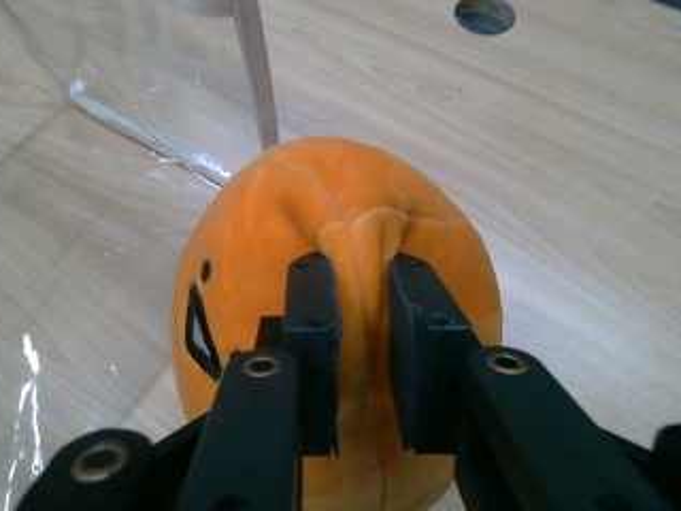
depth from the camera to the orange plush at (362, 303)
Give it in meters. I'd say 0.097 meters.
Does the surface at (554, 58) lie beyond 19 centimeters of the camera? yes
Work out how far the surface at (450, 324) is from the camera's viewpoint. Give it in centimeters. About 7.7 centimeters from the camera.
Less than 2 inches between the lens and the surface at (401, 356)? no
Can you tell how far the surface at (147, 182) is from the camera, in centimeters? Roughly 31.2 centimeters from the viewpoint.
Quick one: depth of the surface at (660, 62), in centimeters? Depth: 36.7 centimeters.
